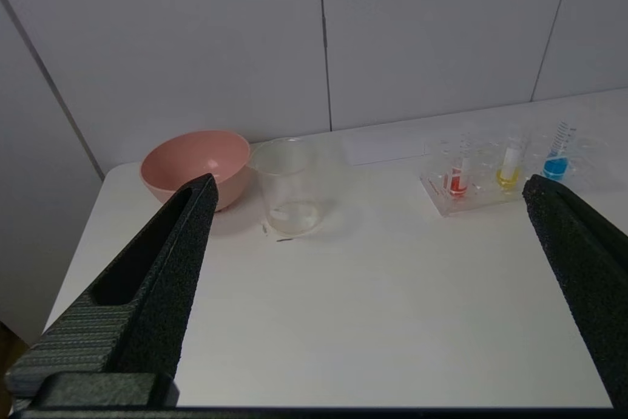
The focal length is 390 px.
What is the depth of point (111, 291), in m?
0.077
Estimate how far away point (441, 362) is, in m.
0.377
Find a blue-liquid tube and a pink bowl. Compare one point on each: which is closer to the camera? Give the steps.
Blue-liquid tube: pixel (554, 166), depth ≈ 52.3 cm
Pink bowl: pixel (204, 152), depth ≈ 59.3 cm
Compare the depths: 52.3 < 59.3
Answer: blue-liquid tube
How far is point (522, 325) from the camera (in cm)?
40.0
